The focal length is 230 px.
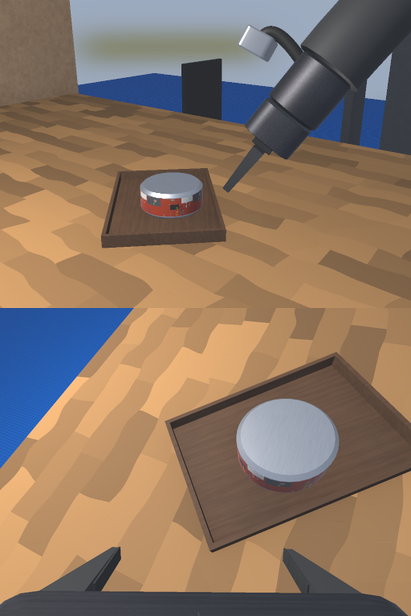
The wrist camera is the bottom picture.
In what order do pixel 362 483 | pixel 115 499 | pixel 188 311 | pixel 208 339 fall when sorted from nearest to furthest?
pixel 362 483 → pixel 115 499 → pixel 208 339 → pixel 188 311

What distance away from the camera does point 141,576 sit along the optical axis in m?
0.20

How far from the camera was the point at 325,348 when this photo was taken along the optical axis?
283 mm

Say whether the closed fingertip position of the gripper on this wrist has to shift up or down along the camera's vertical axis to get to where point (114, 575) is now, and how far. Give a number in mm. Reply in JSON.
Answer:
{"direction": "down", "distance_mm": 50}

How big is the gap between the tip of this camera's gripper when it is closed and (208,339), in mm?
304

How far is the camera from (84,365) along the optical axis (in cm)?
149.0

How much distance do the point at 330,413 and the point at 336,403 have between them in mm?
15

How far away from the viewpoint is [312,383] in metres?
0.26

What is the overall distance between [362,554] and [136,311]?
0.46 meters

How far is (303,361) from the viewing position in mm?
279

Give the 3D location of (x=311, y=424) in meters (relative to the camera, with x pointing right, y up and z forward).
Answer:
(0.091, 0.032, 0.196)

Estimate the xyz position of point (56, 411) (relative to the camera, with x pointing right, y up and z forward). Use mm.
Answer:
(-206, 70, 316)

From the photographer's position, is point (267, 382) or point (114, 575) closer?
point (114, 575)

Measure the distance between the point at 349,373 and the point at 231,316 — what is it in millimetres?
193

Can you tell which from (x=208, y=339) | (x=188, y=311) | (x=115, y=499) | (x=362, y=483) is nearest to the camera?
(x=362, y=483)

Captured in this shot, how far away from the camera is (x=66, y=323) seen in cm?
176.8

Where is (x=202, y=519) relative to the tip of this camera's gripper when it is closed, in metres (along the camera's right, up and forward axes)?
(-0.001, 0.002, 0.069)

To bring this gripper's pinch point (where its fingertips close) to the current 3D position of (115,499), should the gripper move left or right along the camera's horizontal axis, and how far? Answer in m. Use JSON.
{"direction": "left", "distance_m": 0.092}

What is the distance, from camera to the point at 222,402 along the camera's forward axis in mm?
254

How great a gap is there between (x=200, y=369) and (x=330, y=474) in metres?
0.20

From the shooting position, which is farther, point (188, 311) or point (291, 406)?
point (188, 311)

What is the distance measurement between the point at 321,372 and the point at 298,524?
0.18 meters

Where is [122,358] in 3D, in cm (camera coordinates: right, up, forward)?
(-12.4, 15.5, 34.3)

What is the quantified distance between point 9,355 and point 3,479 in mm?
2033

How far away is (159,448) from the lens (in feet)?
0.85

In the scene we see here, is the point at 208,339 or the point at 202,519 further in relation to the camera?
the point at 208,339

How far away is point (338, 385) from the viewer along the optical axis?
252 millimetres
